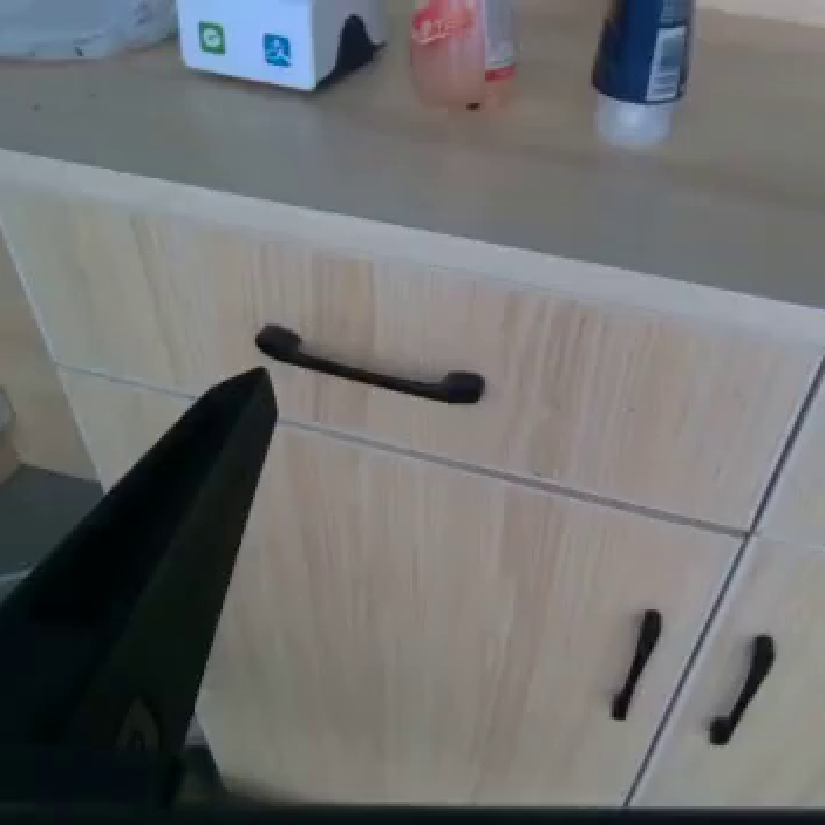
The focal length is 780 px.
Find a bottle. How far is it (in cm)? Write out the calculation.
Pixel: (641, 73)
Endpoints: (594, 67), (687, 76)
Size in pixels = √((687 − 594)² + (76 − 67)²) = 93 px
Real size ≈ 5.4 cm
Depth = focal length × real size / size in pixels = 780 × 5.4 / 93 = 45.3 cm
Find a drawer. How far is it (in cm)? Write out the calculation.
Pixel: (633, 411)
Endpoints: (27, 280), (784, 439)
Size in pixels = √((784 − 27)² + (439 − 280)²) = 774 px
Real size ≈ 44.6 cm
Depth = focal length × real size / size in pixels = 780 × 44.6 / 774 = 44.9 cm
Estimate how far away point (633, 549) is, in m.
0.486
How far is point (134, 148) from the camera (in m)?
0.421
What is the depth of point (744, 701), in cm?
55.8
